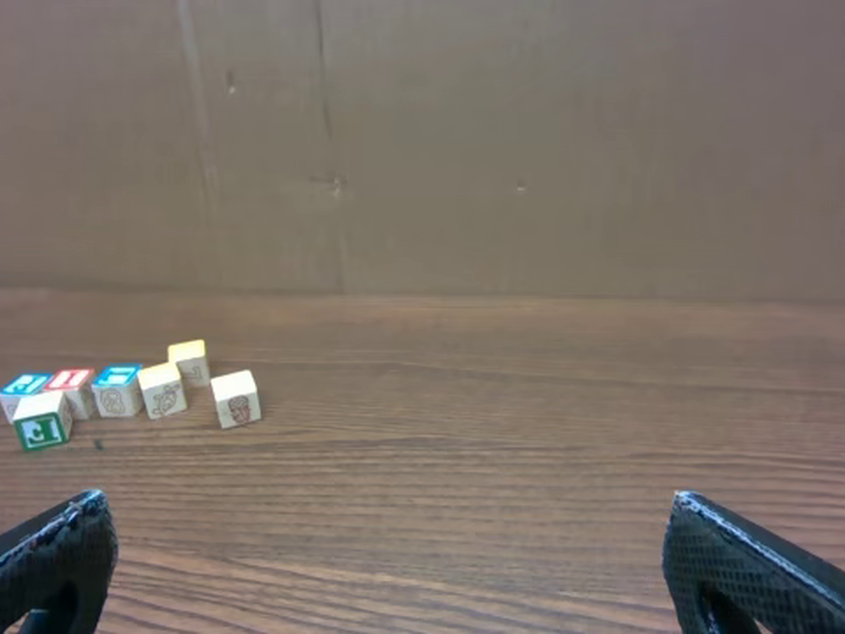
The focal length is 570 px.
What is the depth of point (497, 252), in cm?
60.8
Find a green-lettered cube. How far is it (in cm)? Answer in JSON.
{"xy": [44, 421], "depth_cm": 41.6}
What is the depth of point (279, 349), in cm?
54.6
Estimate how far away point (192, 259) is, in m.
0.677
